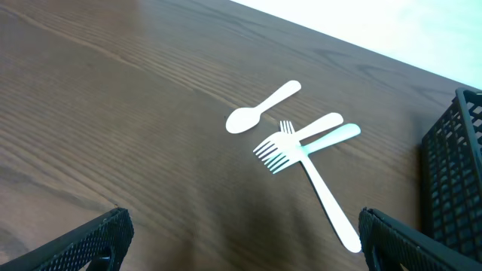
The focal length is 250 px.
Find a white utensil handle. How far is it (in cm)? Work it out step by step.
Location: (345, 232)
Edges: (302, 159), (357, 251)
Apparent span = sqrt((357 - 302)^2 + (251 - 159)^2) = 107 px
Real span ≈ 10.4 cm
Distance from the camera = focal length * real span / apparent span = 250 * 10.4 / 107 = 24.3 cm
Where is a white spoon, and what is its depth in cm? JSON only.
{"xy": [245, 117], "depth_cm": 31.4}
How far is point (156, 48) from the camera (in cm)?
38.6
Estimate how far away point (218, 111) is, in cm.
31.8
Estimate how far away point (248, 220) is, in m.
0.229
